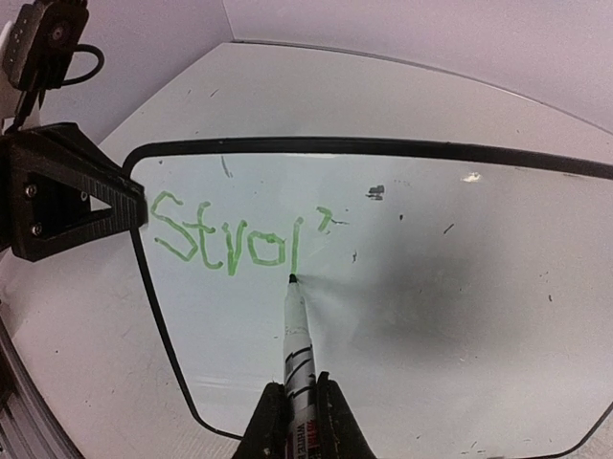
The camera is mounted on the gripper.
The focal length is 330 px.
**Question:** Counting pixel columns from the left edge, does the white whiteboard near column 454, row 277 come before the middle column?
**Answer:** no

**Question:** Moving sideways, through which edge could the white whiteboard near column 454, row 277 leave the frame after the shorter trip: left or right?
**Answer:** right

